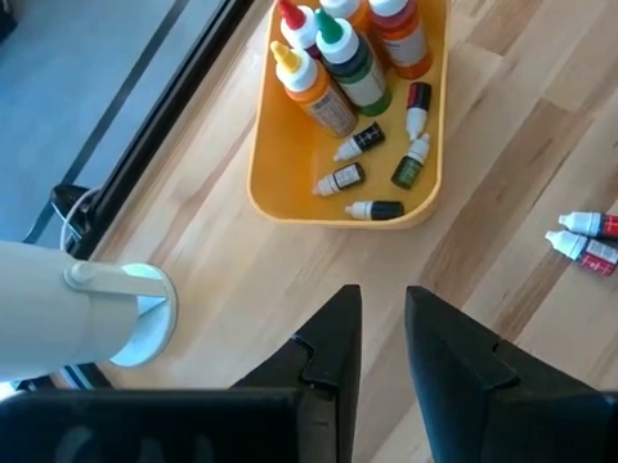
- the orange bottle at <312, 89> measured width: 3.1 centimeters
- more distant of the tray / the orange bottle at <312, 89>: the tray
